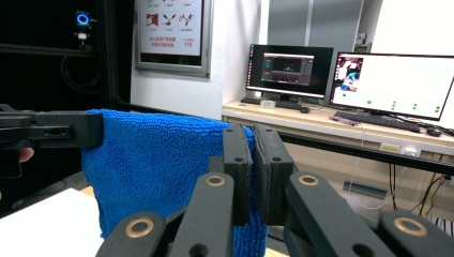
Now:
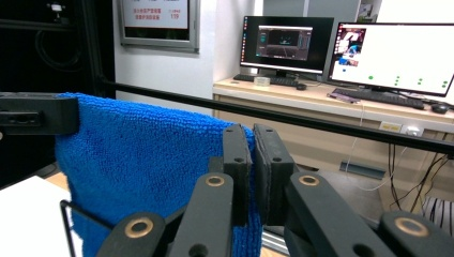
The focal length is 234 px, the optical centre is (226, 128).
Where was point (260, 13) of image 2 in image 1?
[265, 42]
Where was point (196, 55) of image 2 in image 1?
[207, 79]
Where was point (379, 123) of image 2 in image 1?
[379, 145]
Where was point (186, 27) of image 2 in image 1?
[199, 54]
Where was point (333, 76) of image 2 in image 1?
[334, 100]
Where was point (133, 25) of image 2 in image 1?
[148, 51]
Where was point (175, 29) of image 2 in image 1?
[187, 56]
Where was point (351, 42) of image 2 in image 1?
[350, 69]
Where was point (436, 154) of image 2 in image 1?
[434, 174]
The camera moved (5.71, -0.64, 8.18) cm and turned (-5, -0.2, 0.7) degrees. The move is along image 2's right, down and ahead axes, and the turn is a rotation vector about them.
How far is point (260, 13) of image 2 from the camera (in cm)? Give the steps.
In image 1: (265, 42)
Lens distortion: small
Without the rotation = (265, 42) rotated by (5, 0.2, -0.7) degrees = (266, 17)
Parallax in x = 266 - 260 = 6 px, too small to triangulate
Estimated depth ~ 183.3 cm
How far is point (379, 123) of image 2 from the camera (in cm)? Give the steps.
In image 1: (379, 145)
Lens distortion: small
Without the rotation = (379, 145) rotated by (5, 0.2, -0.7) degrees = (380, 123)
Parallax in x = 380 - 379 = 1 px, too small to triangulate
Estimated depth ~ 113.3 cm
